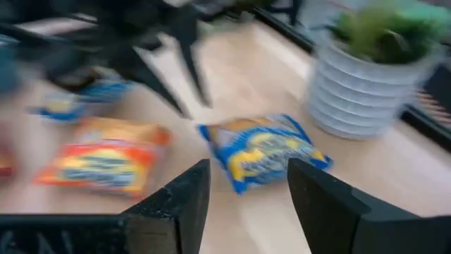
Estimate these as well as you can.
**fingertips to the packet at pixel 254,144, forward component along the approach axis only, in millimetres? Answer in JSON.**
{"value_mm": 142}

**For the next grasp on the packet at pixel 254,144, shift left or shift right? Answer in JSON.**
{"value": "right"}

